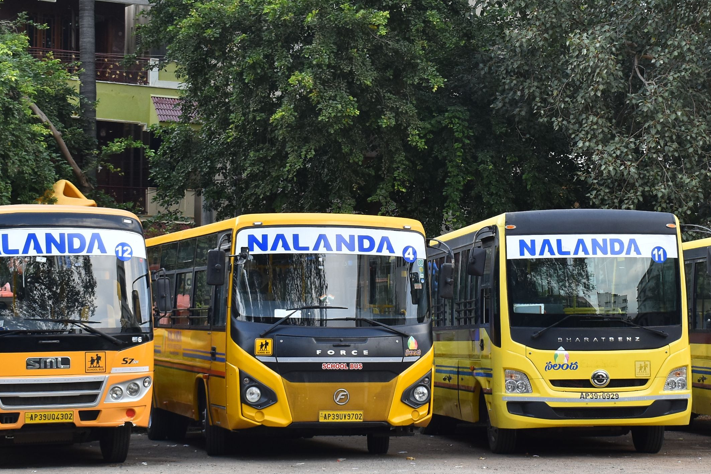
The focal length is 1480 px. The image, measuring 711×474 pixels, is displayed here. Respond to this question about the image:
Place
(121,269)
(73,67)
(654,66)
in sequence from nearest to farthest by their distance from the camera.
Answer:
(121,269) → (654,66) → (73,67)

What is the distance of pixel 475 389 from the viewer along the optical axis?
61.2 feet

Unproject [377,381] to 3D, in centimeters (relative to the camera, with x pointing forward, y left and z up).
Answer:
(1672, -25, -161)

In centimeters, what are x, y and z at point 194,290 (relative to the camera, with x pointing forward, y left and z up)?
(1898, 204, -68)

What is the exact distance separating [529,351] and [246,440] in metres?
4.80

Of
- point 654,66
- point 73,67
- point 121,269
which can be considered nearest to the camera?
point 121,269

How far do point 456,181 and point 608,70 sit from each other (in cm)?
433

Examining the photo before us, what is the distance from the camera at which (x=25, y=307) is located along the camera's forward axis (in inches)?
631

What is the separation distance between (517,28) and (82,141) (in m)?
9.00

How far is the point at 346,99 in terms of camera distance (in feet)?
81.4

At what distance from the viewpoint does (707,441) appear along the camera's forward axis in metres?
20.6

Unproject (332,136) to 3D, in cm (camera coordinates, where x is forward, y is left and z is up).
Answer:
(2577, 41, 175)

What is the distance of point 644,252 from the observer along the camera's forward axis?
56.9 feet

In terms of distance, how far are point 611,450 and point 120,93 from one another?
21.1 meters

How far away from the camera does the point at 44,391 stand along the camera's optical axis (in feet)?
52.1

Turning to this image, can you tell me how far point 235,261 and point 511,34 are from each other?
9.88m

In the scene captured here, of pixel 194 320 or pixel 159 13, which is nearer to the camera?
pixel 194 320

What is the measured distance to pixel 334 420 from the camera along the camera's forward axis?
16.7 metres

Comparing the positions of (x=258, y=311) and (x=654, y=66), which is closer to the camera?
(x=258, y=311)

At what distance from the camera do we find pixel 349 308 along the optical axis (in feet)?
55.5

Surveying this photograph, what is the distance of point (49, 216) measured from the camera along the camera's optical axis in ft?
53.6

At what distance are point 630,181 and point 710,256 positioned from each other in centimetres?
435

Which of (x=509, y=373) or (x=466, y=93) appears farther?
(x=466, y=93)
